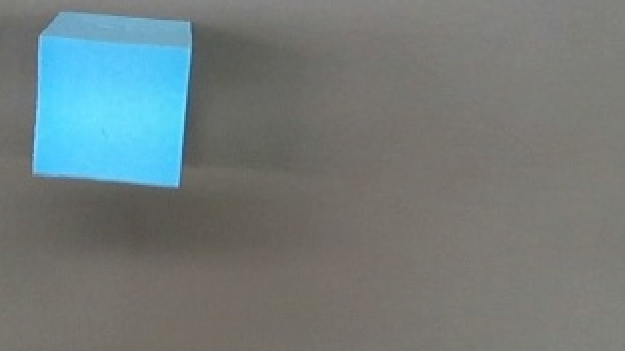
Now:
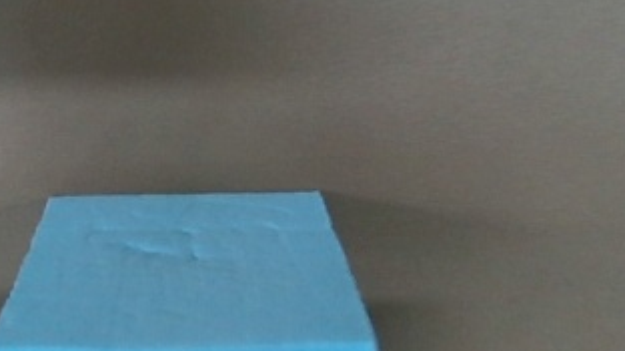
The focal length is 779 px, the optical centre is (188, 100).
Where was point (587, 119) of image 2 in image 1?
out of view
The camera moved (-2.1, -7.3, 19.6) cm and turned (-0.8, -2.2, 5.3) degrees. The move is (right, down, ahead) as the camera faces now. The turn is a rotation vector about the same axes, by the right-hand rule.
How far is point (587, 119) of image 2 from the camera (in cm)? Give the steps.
Same point in image 1: out of view, so can't triangulate
Estimated depth ≈ 16.3 cm
